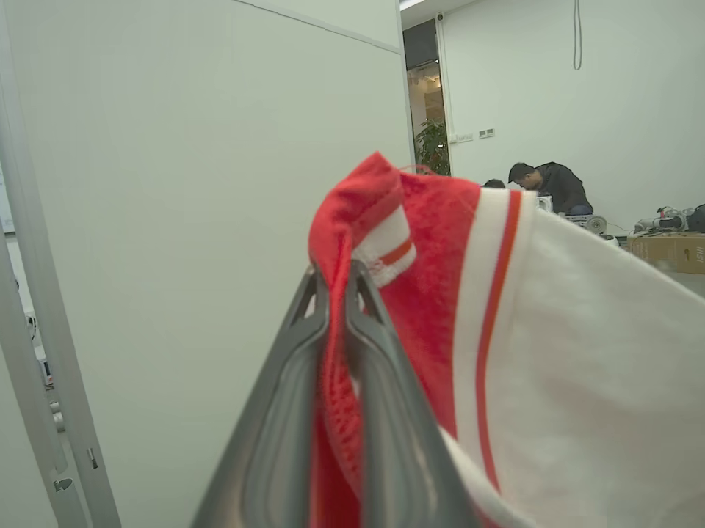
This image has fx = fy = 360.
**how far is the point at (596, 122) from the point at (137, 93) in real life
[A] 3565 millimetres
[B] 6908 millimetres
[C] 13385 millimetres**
A

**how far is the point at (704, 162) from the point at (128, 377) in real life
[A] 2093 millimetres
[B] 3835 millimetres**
B

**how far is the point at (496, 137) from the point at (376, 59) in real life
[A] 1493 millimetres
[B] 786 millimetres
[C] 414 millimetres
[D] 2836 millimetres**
D

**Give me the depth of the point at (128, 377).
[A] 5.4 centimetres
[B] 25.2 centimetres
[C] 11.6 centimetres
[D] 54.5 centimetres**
D

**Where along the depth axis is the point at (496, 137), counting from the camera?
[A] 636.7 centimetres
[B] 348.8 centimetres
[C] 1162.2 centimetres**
B

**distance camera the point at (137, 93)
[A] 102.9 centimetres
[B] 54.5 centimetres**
B

